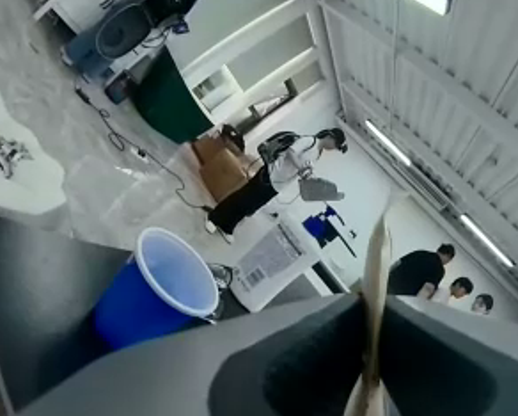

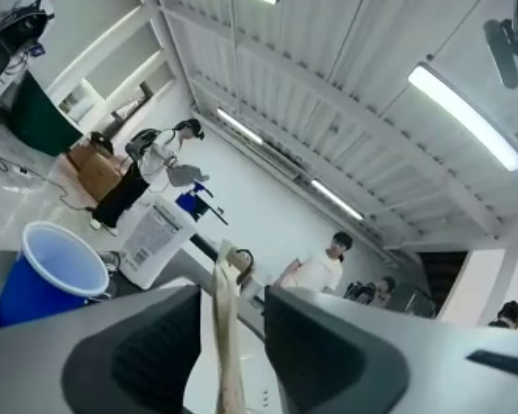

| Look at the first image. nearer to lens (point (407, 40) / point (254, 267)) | point (254, 267) |
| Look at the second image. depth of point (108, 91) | 10.7 ft |
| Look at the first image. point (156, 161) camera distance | 8.6 ft |
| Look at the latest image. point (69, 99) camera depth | 9.1 ft |
